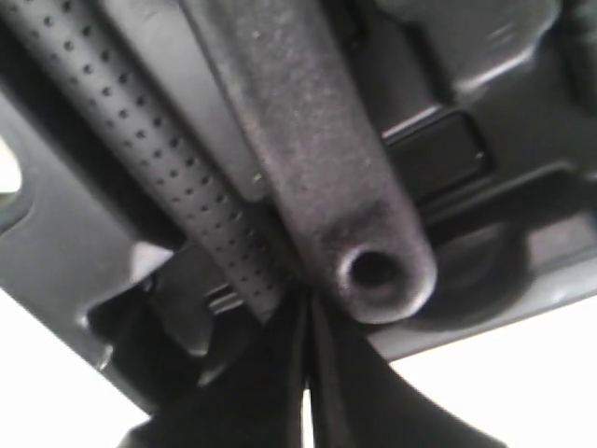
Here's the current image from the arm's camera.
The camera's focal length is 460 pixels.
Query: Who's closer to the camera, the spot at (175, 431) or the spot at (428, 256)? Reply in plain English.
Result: The spot at (175, 431) sits closer.
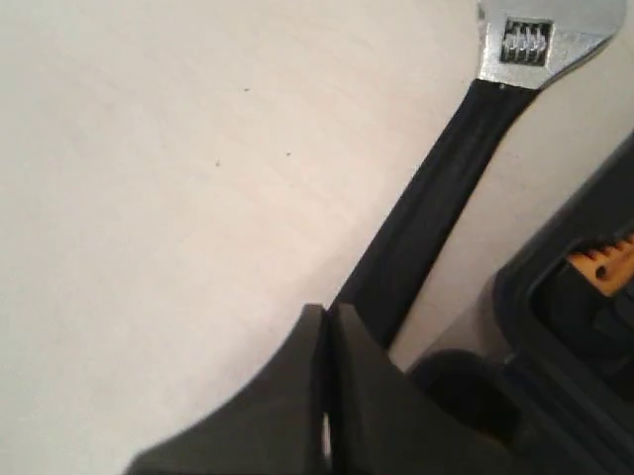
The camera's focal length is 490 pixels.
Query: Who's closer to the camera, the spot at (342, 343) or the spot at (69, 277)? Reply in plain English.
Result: The spot at (342, 343) sits closer.
